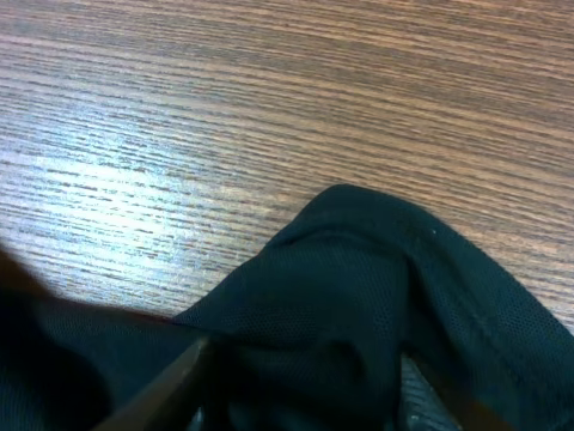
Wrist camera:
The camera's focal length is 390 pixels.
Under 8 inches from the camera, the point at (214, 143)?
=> yep
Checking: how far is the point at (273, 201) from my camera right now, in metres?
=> 0.120 metres
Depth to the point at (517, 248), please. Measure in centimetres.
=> 10.5 centimetres
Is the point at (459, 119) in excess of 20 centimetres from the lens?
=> nope
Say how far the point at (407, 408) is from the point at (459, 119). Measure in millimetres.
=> 80 millimetres
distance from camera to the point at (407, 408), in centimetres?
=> 8.0 centimetres
